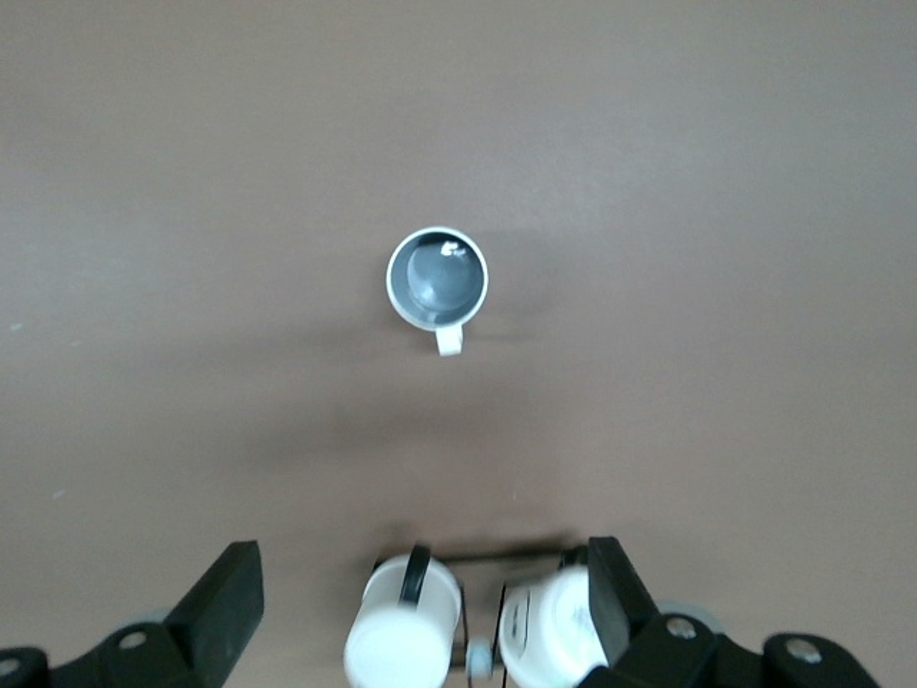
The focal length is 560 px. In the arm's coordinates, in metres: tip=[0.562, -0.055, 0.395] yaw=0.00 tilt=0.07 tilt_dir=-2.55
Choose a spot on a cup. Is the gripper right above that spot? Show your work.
Cup: at (437, 278)
Going straight down, the gripper lands at: (470, 344)
Gap right in the image ~ -0.032 m
Gap up in the image ~ 0.066 m
Image right, in the arm's axes = (cos(yaw), sin(yaw)) = (cos(0.00), sin(0.00)) = (1.000, 0.000)
Image up, in the arm's axes = (-sin(yaw), cos(yaw)) = (0.000, 1.000)
Move = gap right * image right + gap up * image up = -0.032 * (1.000, 0.000) + 0.066 * (0.000, 1.000) = (-0.032, 0.066) m
Goal = tip + move = (0.562, -0.055) + (-0.032, 0.066) = (0.530, 0.011) m
Distance to move = sqrt((-0.032)**2 + 0.066**2) = 0.073 m
Lined up (within 0.02 m)? 0.073 >= 0.02, so no
